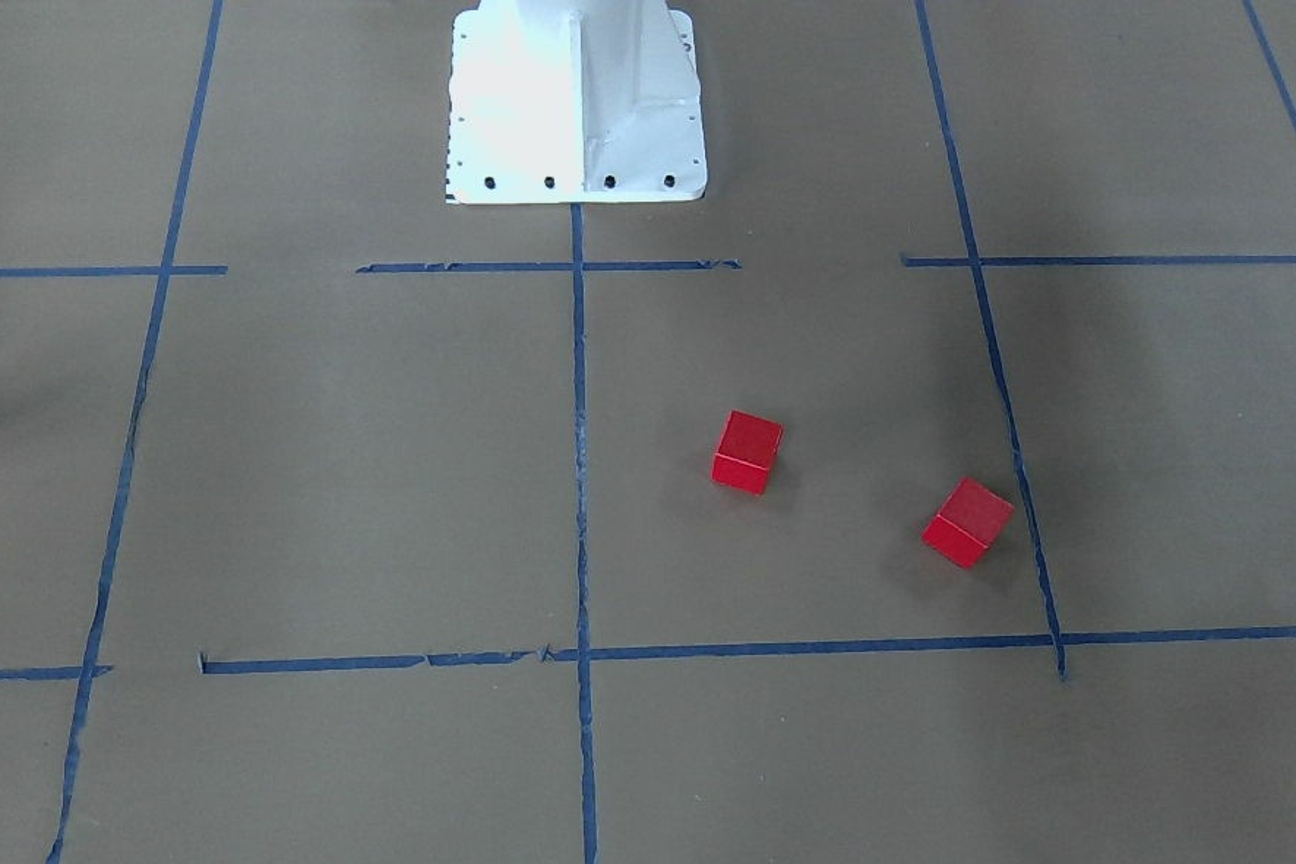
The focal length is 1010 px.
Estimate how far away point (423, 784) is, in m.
0.79
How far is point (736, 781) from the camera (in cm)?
79.8
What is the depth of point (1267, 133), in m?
1.12
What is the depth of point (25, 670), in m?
0.81
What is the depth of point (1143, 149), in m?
1.09
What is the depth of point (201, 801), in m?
0.78
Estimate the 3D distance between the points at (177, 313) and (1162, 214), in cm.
99.9
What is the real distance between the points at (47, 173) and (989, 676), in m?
1.03
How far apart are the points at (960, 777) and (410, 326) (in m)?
0.64
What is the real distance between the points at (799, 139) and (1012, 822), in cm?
72.0
